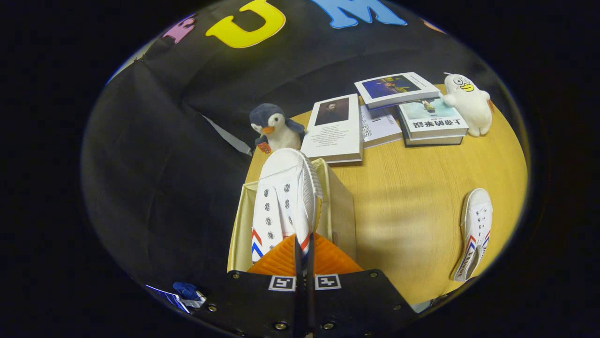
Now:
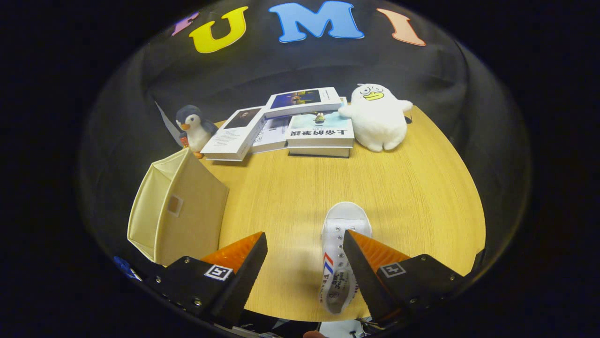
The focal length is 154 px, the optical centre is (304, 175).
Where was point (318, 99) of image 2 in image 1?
[415, 87]
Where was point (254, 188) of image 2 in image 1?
[387, 187]
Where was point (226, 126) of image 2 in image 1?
[316, 123]
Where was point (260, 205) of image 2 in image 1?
[401, 205]
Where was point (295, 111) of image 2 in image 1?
[401, 99]
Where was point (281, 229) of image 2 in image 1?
[426, 222]
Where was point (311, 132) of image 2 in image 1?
[433, 123]
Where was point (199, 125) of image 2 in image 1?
[284, 125]
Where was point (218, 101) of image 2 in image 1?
[280, 97]
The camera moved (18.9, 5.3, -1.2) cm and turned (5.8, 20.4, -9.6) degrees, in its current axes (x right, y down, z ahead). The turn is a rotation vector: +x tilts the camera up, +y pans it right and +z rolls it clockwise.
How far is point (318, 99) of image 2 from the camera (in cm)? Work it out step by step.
Match in image 1: (415, 87)
Lens distortion: too large to triangulate
Estimated depth ≈ 42.7 cm
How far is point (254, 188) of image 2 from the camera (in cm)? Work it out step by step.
Match in image 1: (387, 187)
Lens distortion: too large to triangulate
Estimated depth ≈ 37.9 cm
